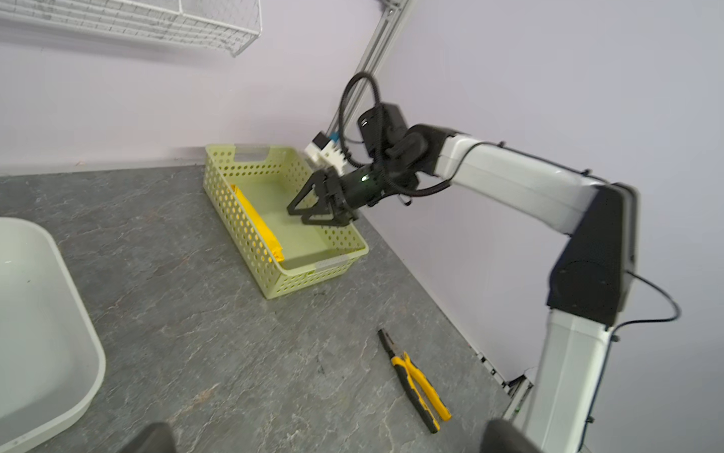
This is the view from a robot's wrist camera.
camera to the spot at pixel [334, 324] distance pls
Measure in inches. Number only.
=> 23.2
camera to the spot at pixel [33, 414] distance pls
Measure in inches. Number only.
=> 11.7
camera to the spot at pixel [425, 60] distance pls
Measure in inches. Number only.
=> 31.2
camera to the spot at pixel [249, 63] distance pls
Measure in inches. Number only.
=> 25.7
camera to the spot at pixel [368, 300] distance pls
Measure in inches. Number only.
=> 26.7
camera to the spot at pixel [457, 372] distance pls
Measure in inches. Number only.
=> 26.5
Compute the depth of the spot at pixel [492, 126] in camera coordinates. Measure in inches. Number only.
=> 28.8
